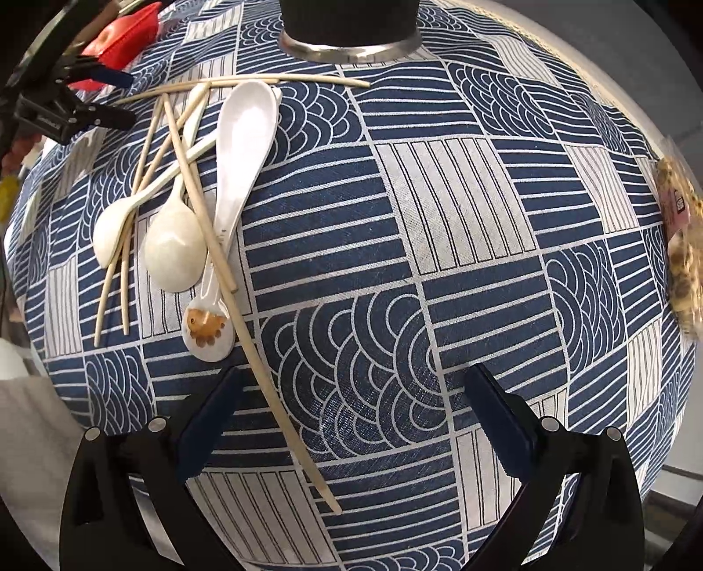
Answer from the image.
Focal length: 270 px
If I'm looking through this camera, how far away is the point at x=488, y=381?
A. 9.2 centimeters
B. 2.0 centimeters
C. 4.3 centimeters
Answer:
A
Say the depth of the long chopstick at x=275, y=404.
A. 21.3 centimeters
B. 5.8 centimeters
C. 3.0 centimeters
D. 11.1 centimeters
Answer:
D
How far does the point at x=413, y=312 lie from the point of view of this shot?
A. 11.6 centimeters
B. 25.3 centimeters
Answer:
A
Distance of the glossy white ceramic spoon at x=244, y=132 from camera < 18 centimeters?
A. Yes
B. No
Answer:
A
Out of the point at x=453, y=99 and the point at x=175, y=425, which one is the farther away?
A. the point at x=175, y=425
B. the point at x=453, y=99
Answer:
B
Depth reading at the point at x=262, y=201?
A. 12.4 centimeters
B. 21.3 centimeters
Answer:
A
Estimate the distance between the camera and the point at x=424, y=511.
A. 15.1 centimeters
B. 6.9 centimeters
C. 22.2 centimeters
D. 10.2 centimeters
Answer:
D
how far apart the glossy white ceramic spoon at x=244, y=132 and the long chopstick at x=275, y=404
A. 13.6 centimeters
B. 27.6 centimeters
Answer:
A
